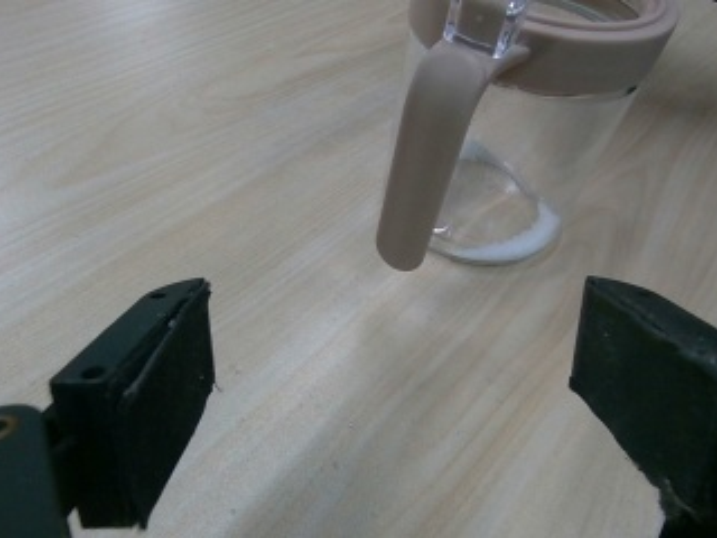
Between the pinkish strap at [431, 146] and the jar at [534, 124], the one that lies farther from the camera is the jar.
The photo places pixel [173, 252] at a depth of 7.2 inches.
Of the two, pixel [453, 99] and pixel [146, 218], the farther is pixel [146, 218].
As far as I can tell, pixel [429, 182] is 5.3 inches from the camera.
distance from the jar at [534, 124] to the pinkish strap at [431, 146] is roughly 1.7 inches
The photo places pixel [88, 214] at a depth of 7.5 inches.
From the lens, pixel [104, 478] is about 2.6 inches away.
